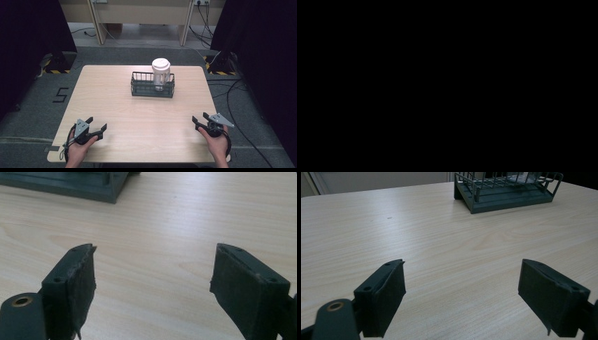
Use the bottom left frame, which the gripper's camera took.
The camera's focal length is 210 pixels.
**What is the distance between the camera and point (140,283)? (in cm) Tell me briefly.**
The depth at point (140,283) is 19.0 cm.

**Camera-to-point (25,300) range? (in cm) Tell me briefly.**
The distance between the lens and point (25,300) is 6.5 cm.

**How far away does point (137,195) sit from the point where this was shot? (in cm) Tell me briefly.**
Point (137,195) is at a depth of 29.5 cm.

